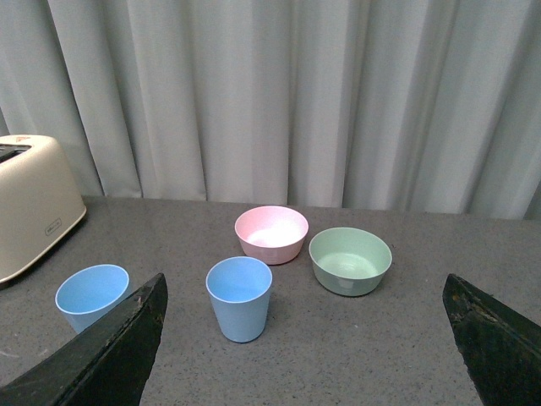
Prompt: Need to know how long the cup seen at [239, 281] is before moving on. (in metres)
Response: 0.101 metres end to end.

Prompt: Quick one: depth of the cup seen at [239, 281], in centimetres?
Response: Its depth is about 43.1 centimetres.

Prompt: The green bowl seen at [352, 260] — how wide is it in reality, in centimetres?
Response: The green bowl seen at [352, 260]: about 11.5 centimetres.

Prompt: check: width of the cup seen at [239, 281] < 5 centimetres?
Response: No.

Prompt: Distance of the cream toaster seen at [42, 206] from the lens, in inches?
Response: 21.1 inches or so.

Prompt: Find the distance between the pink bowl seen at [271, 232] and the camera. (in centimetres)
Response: Depth: 60.2 centimetres.

